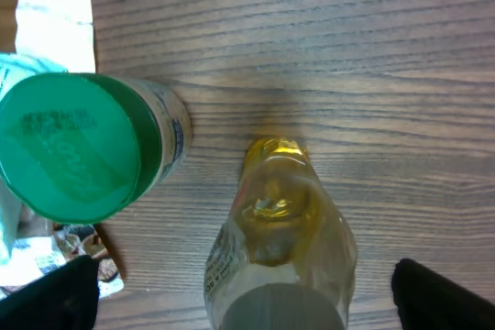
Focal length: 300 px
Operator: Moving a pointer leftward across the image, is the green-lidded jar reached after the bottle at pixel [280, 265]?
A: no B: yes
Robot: B
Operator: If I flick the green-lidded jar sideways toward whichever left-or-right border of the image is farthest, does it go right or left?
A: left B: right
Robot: B
